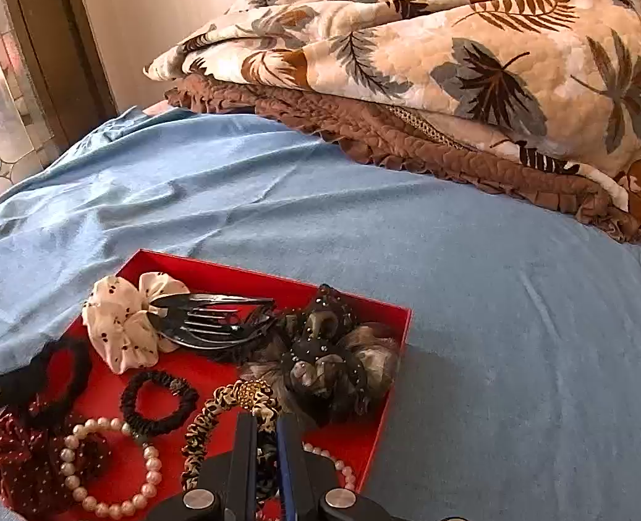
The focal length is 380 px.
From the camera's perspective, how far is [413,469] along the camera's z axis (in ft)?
0.662

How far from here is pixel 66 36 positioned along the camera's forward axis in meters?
0.781

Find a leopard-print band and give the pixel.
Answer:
(204, 428)

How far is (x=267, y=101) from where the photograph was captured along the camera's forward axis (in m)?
0.590

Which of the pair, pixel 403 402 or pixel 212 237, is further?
pixel 212 237

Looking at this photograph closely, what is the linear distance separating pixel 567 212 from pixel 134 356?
53.1 cm

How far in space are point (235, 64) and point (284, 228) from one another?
320mm

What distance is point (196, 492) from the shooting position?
2.76 inches

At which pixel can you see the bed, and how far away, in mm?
(545, 361), 260 mm

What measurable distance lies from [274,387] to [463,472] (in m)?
0.132

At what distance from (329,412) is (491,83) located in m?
0.394

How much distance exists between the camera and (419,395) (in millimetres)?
243

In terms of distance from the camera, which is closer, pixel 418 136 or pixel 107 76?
pixel 418 136

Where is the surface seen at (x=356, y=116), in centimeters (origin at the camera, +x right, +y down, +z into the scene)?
(5.6, -20.3, 50.6)

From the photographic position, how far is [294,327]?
0.234 m

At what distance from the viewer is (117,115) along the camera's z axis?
1033mm

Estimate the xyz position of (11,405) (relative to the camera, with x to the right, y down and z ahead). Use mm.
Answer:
(-149, 65, 129)

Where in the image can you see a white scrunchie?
(124,324)

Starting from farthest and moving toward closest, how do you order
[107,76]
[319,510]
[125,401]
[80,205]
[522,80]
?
[107,76]
[80,205]
[522,80]
[125,401]
[319,510]

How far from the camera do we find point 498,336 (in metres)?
0.281

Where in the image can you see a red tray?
(266,274)

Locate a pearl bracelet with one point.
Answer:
(118,505)

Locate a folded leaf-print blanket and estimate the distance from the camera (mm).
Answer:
(482,64), 371 mm
